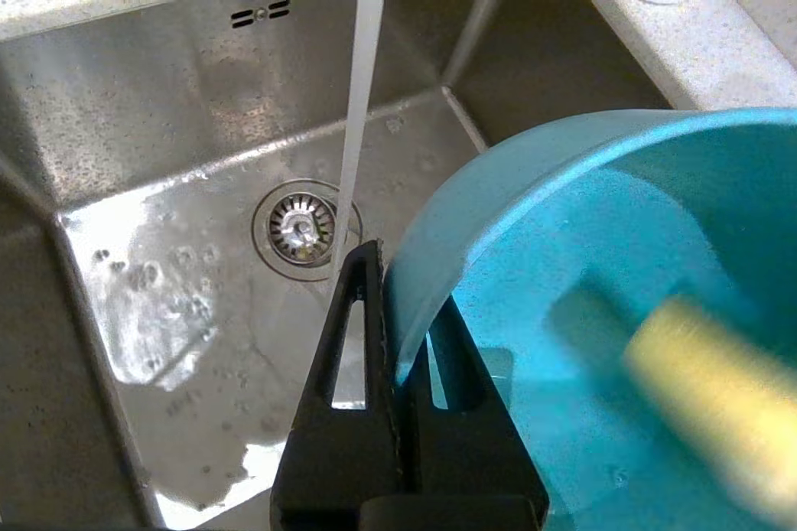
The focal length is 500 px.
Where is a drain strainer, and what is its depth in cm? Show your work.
Location: (292, 228)
Opposite edges: (290, 278), (296, 180)
Span in pixels = √((296 - 290)² + (278 - 180)²) = 98 px
Actual span ≈ 10.7 cm
Depth = focal length × actual span / span in pixels = 500 × 10.7 / 98 = 54.6 cm
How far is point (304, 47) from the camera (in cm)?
43.3
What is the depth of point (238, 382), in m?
0.457
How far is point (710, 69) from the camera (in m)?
0.325
